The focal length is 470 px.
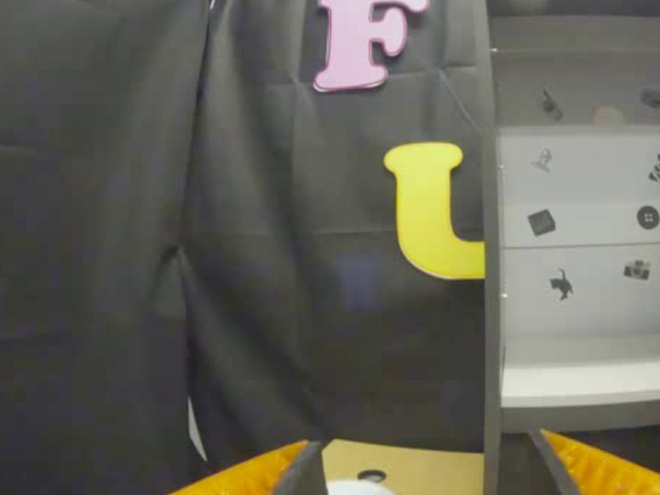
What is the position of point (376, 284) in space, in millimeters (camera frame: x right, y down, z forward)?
(101, 94, 1004)

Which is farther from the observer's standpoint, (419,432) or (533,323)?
(419,432)

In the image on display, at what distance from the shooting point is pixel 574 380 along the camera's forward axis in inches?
18.92

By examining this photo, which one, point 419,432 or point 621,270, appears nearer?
point 621,270

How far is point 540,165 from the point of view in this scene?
2.324 feet

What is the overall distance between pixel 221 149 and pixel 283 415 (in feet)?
2.539

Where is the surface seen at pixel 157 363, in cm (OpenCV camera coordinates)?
(-42.9, 31.8, 102.9)

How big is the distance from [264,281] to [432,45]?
0.770 meters

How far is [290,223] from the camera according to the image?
3.549 feet

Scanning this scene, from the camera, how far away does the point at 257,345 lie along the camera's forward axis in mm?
1098

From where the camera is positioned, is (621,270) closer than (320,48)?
Yes

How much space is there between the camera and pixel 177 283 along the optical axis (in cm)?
111.8

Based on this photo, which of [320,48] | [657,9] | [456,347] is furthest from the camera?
[320,48]

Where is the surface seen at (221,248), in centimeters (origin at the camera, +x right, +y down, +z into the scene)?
(-27.2, 0.7, 112.5)

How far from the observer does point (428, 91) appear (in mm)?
991

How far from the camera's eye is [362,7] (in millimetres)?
1069

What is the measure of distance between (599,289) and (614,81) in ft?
1.409

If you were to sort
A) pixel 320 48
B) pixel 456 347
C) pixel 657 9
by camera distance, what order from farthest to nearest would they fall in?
pixel 320 48 > pixel 456 347 > pixel 657 9

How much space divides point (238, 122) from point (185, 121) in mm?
164

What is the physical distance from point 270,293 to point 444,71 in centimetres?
72.8

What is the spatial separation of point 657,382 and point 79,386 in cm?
104.4

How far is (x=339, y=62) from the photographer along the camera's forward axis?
3.546ft

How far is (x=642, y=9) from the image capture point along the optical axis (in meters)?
0.566
